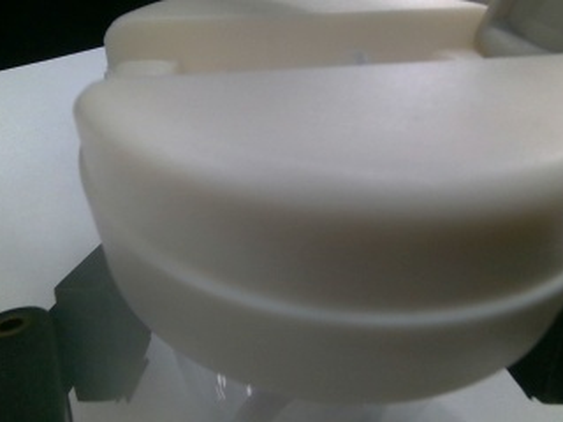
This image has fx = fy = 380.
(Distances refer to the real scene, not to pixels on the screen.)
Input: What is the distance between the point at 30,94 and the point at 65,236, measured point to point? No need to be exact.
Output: 0.19 m
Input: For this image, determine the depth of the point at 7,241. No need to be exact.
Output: 0.18 m
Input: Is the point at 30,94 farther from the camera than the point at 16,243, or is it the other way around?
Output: The point at 30,94
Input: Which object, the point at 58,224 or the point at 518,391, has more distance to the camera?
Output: The point at 58,224
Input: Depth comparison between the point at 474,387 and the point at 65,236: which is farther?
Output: The point at 65,236
